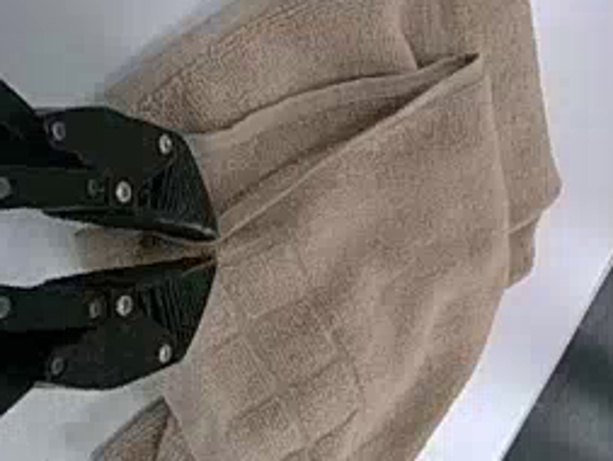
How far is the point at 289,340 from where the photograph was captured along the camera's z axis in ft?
0.799

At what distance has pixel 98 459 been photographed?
255mm

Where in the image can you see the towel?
[354,306]

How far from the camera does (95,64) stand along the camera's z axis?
21.4cm

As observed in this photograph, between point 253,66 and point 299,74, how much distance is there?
0.068 ft

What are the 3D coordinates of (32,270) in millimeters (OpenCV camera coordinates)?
(-102, 15, 216)

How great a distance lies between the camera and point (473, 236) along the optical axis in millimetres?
278

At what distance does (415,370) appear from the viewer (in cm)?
28.5

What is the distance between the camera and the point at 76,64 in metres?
0.211

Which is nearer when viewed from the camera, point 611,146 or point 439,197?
point 439,197

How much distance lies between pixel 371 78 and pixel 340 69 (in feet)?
0.050

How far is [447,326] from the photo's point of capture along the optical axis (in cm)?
28.9

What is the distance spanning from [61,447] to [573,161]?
411 millimetres

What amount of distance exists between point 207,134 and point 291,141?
0.037m

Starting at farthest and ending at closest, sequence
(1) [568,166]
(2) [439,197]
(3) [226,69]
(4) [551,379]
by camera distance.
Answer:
(4) [551,379] → (1) [568,166] → (2) [439,197] → (3) [226,69]

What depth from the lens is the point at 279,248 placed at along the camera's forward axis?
23.6 cm

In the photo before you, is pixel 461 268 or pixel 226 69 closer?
pixel 226 69

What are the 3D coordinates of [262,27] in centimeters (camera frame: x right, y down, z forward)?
(-1.7, -8.2, 22.1)
